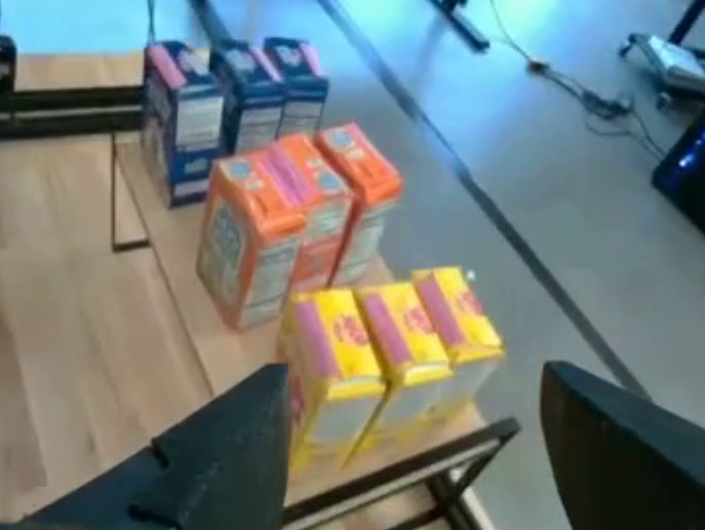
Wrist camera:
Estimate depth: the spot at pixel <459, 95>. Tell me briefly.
The camera sees the spot at pixel <459, 95> at a depth of 295.9 centimeters.
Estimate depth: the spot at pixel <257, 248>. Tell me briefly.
The camera sees the spot at pixel <257, 248> at a depth of 44.1 centimeters.
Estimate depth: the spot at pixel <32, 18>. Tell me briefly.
The camera sees the spot at pixel <32, 18> at a depth of 249.4 centimeters.
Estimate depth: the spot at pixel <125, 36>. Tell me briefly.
The camera sees the spot at pixel <125, 36> at a depth of 259.6 centimeters.
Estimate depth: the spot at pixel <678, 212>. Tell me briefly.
The camera sees the spot at pixel <678, 212> at a depth of 279.3 centimeters.
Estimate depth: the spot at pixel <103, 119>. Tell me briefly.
The camera sees the spot at pixel <103, 119> at a depth of 85.6 centimeters.
